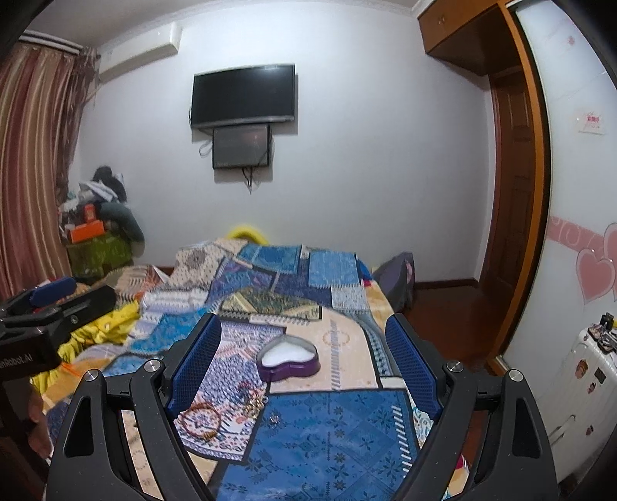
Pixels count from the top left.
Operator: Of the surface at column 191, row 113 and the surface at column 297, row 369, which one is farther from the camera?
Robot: The surface at column 191, row 113.
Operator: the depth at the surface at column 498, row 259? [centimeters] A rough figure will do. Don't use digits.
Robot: One hundred fifty centimetres.
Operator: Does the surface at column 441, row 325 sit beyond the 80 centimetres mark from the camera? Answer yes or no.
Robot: Yes.
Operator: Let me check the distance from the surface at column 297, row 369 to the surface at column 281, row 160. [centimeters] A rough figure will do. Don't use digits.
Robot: One hundred forty-five centimetres.
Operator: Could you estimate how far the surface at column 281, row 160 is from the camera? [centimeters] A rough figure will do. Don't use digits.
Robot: One hundred fifty-three centimetres.
